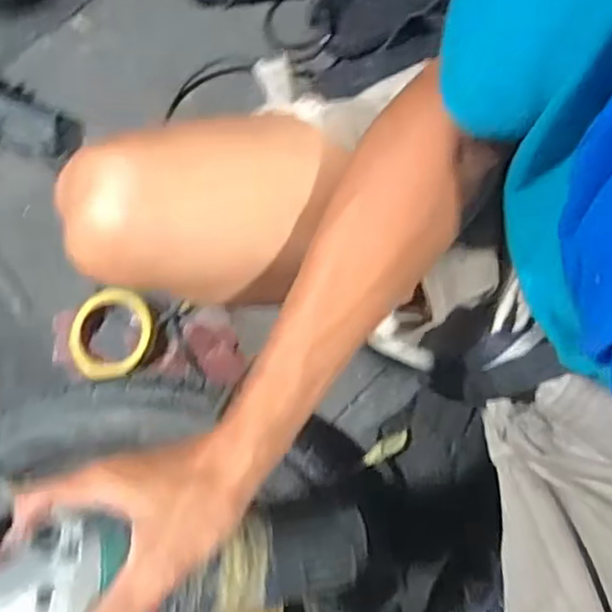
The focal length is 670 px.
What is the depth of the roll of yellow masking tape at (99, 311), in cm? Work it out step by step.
Endpoints: (112, 287), (112, 379)
Real size ≈ 10.3 cm
Apparent size = 379 − 287 = 92 px
Distance from the camera = focal length × real size / apparent size = 670 × 10.3 / 92 = 75.0 cm
